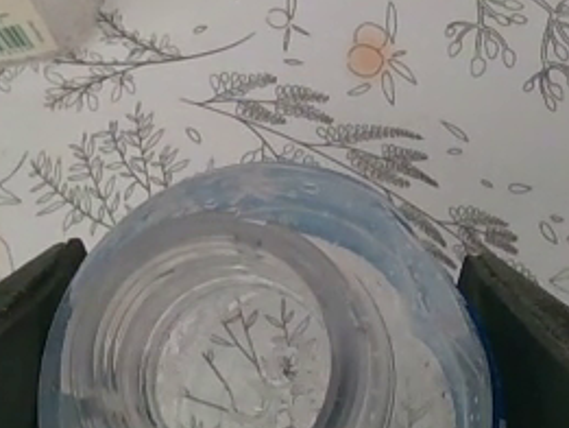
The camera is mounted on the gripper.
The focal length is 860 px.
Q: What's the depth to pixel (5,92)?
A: 25 cm
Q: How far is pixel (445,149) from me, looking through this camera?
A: 24 cm
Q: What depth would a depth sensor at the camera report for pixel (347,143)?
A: 24 cm
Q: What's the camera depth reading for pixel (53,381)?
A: 11 cm
